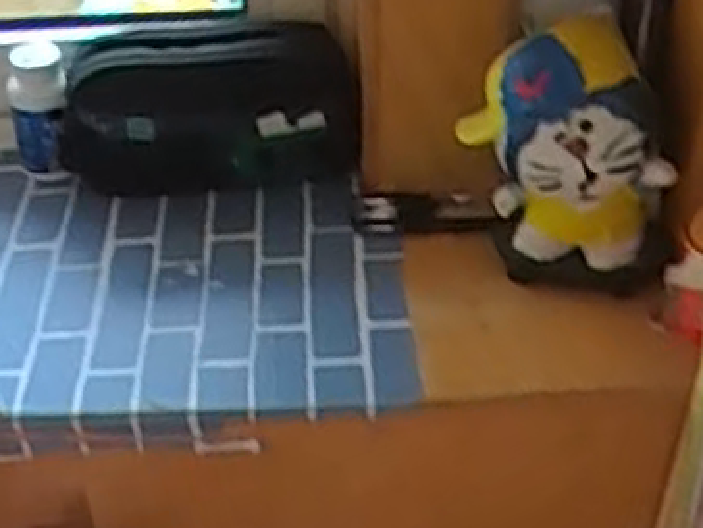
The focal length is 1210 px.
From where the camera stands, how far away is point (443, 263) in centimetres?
87.6

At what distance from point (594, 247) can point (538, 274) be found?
0.137 feet

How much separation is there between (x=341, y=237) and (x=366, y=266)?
0.129 ft

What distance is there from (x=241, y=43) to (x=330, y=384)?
270mm

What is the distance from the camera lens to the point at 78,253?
2.933 ft

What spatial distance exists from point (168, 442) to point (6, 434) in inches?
4.08

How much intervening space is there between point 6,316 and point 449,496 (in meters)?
0.33

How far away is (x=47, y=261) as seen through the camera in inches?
34.91

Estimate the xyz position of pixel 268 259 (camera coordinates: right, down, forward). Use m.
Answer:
(-0.061, -0.004, 0.894)

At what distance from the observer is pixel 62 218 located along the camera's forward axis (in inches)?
36.58

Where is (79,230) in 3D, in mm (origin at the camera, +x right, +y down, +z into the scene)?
(-209, -26, 921)

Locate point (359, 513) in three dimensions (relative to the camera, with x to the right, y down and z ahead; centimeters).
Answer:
(0.5, 16.9, 82.4)

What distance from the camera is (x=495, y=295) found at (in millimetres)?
852

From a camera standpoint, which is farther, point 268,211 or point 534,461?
point 268,211

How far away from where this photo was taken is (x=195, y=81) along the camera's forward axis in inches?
34.46

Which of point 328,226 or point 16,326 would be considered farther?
point 328,226

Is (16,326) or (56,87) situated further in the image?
(56,87)

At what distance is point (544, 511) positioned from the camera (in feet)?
2.73

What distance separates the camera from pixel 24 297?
848 mm

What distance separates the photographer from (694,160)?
32.07 inches

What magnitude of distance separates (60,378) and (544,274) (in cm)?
33.7
